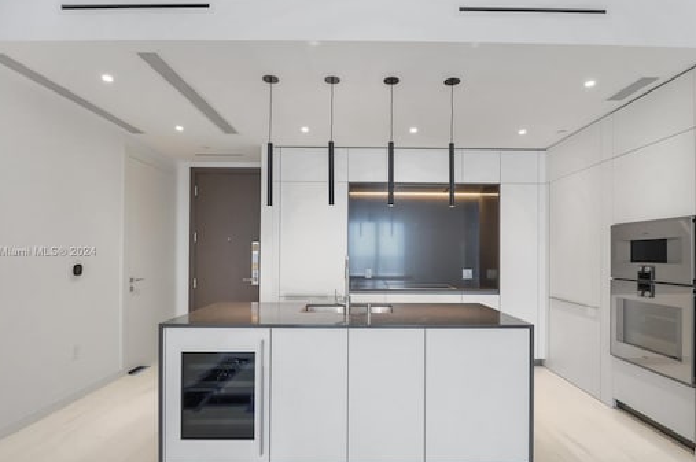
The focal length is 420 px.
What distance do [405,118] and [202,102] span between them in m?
1.70

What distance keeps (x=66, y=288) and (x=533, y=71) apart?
3.97 meters

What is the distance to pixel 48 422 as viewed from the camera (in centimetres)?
317

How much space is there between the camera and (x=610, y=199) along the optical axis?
11.5 feet

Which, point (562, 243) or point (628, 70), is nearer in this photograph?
point (628, 70)

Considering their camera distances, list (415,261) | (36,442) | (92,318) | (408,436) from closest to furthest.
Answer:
(408,436), (36,442), (92,318), (415,261)

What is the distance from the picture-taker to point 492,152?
4777mm

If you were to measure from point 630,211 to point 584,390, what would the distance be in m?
1.77

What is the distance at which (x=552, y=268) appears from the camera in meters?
4.53

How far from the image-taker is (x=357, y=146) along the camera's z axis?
15.5 feet

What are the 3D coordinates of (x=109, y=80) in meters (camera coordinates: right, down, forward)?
(-1.66, -1.05, 3.02)

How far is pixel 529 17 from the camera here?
238 cm

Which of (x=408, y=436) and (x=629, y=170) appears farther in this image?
(x=629, y=170)

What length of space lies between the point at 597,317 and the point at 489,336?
194cm

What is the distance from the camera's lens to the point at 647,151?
3.06 m

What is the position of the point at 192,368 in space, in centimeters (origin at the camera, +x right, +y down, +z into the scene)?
(-89, 79, 239)

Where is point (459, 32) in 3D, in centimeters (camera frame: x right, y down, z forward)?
(63, -111, 238)

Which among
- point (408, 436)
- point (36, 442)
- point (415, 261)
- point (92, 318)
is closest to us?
point (408, 436)

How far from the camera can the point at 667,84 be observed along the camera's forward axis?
114 inches

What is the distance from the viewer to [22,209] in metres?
3.13

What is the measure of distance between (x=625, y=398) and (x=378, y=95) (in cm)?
313

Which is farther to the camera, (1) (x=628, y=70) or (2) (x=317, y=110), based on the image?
(2) (x=317, y=110)

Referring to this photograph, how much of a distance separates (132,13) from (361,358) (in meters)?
2.34
